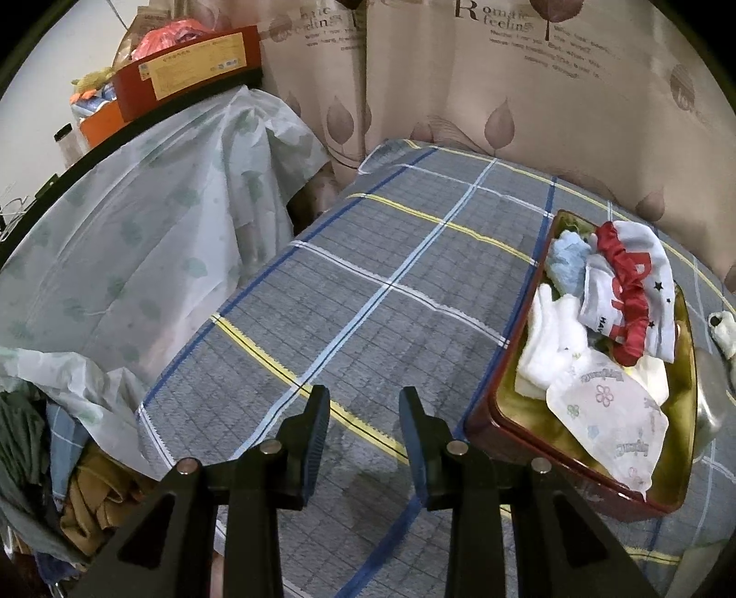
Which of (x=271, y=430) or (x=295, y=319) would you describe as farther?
(x=295, y=319)

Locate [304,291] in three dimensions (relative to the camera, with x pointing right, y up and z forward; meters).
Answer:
(-0.050, 0.021, 0.235)

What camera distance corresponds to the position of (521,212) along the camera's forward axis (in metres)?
0.29

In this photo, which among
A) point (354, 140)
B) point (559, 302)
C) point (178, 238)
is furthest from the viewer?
point (178, 238)

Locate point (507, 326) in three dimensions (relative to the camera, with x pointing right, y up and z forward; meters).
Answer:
(0.113, -0.007, 0.201)

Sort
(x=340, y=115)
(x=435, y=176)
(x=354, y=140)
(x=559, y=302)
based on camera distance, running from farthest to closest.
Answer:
(x=354, y=140) → (x=340, y=115) → (x=435, y=176) → (x=559, y=302)

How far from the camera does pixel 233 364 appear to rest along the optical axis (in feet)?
0.64

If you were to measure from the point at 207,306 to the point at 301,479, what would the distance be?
618mm

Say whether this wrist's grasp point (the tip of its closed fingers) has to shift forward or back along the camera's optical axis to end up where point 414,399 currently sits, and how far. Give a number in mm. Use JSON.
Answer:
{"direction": "back", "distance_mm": 22}

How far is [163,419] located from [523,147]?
58.1 cm

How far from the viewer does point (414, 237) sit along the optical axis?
0.27 m

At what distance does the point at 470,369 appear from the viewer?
0.18 m

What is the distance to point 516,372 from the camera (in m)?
0.17

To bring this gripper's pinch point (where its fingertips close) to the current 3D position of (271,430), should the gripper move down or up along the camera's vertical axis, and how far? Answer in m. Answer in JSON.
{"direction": "down", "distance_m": 0.038}

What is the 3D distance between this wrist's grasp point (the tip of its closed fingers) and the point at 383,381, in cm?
5.4

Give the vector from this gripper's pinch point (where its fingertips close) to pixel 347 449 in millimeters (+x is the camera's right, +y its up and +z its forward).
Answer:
(-9, -44, 25)

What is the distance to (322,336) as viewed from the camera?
0.677ft

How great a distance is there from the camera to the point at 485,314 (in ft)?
0.68

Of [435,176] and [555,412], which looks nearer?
[555,412]

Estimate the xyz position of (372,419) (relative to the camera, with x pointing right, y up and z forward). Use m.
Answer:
(0.006, -0.063, 0.167)

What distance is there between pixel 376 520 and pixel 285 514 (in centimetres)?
5.2

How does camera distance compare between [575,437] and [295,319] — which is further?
[295,319]

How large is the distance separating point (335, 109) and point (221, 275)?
422mm

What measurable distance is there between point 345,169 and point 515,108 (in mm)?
328

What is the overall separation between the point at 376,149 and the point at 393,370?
396mm

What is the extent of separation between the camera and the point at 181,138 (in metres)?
0.40

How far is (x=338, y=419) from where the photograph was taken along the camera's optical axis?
168mm
